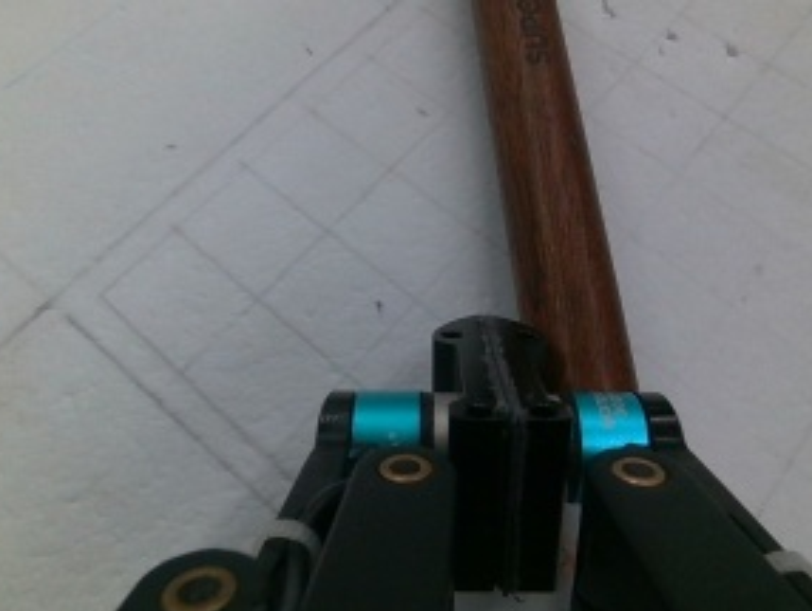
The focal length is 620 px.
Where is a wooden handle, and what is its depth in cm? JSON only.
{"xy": [566, 294], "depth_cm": 9.0}
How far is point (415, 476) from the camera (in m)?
0.068
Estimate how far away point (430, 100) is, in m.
0.137
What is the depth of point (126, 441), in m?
0.108
